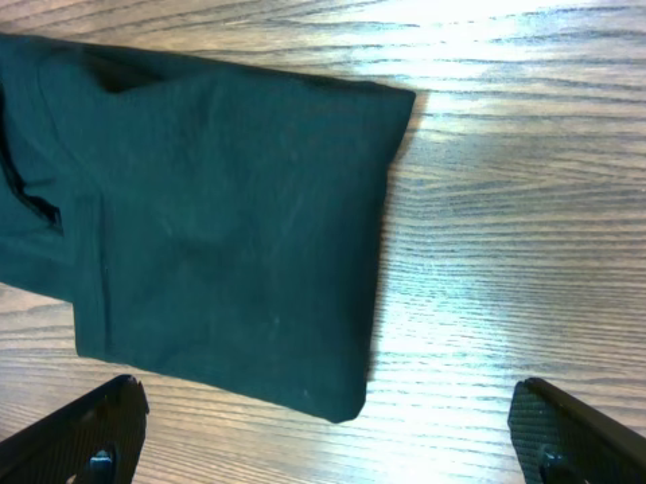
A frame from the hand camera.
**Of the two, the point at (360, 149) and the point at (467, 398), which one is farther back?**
The point at (467, 398)

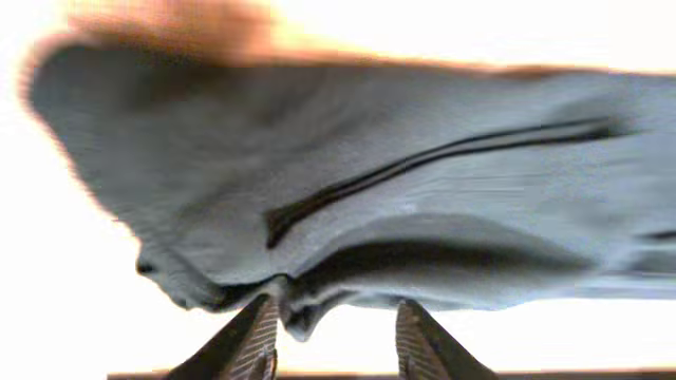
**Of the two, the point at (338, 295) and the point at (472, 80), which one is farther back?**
The point at (338, 295)

